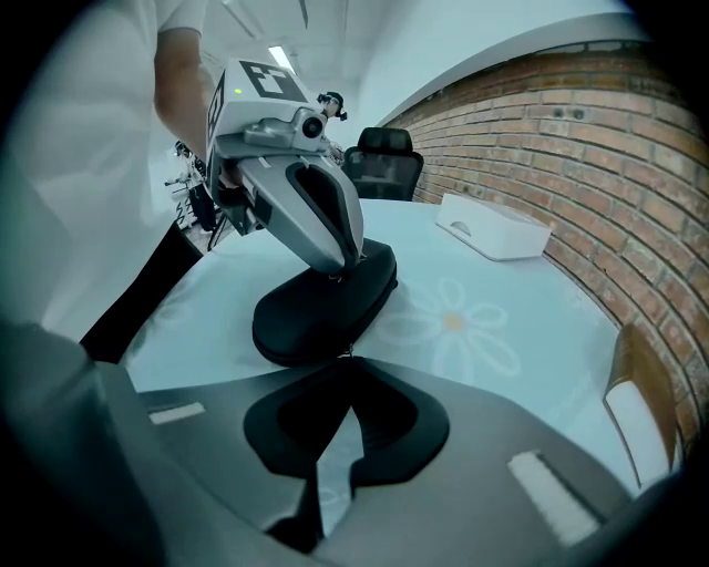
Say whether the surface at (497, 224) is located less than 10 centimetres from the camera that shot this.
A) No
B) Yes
A)
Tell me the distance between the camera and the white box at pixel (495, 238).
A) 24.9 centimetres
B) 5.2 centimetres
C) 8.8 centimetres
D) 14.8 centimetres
A)
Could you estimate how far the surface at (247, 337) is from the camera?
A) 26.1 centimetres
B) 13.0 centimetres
B)
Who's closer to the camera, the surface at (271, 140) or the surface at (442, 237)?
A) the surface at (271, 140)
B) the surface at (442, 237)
A)
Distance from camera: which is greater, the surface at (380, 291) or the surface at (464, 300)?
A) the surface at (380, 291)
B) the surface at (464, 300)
B)
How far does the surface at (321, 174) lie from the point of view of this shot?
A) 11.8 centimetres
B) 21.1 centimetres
A)
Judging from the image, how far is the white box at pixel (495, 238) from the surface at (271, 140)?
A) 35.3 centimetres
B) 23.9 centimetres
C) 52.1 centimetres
A)
